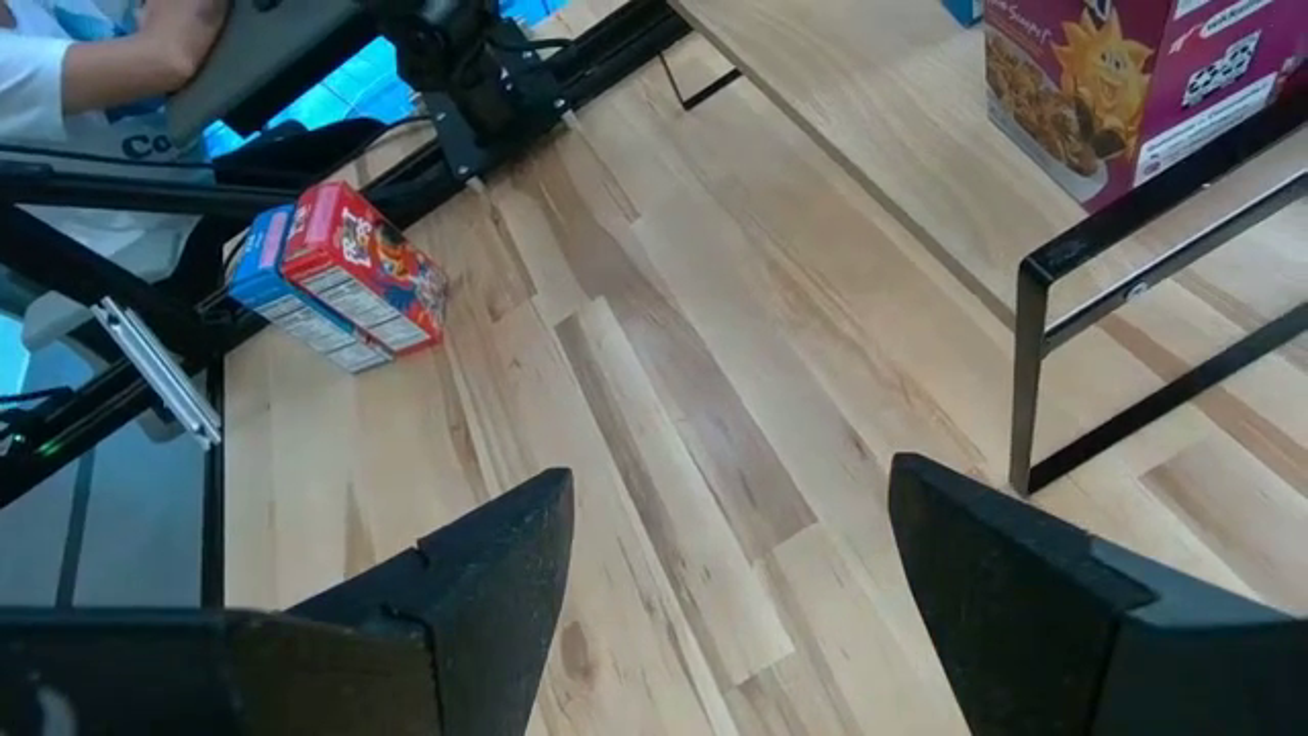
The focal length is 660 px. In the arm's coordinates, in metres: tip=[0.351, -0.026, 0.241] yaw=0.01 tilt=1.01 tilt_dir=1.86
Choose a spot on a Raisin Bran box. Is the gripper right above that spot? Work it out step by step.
Raisin Bran box: at (1125, 78)
Spot straight below the gripper: (907, 688)
Offset right in the picture ~ 0.098 m
Offset up in the picture ~ 0.108 m
Picture right, in the arm's axes = (cos(yaw), sin(yaw)) = (cos(0.01), sin(0.01)) = (1.000, 0.010)
Picture up, in the arm's axes = (-sin(yaw), cos(yaw)) = (-0.010, 1.000)
Move = offset right * picture right + offset up * picture up = 0.098 * (1.000, 0.010) + 0.108 * (-0.010, 1.000) = (0.097, 0.109) m
New position = tip + move = (0.351, -0.026) + (0.097, 0.109) = (0.448, 0.083) m
Length of the move = sqrt(0.097**2 + 0.109**2) = 0.146 m
Lined up (within 0.02 m)? 0.146 >= 0.02, so no
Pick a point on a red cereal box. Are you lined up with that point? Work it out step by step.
Red cereal box: at (352, 262)
Spot straight below the gripper: (907, 688)
Offset right in the picture ~ -0.313 m
Offset up in the picture ~ 0.277 m
Picture right, in the arm's axes = (cos(yaw), sin(yaw)) = (cos(0.01), sin(0.01)) = (1.000, 0.010)
Picture up, in the arm's axes = (-sin(yaw), cos(yaw)) = (-0.010, 1.000)
Move = offset right * picture right + offset up * picture up = -0.313 * (1.000, 0.010) + 0.277 * (-0.010, 1.000) = (-0.316, 0.274) m
New position = tip + move = (0.351, -0.026) + (-0.316, 0.274) = (0.035, 0.248) m
Length of the move = sqrt((-0.316)**2 + 0.274**2) = 0.418 m
Lined up (within 0.02 m)? 0.418 >= 0.02, so no
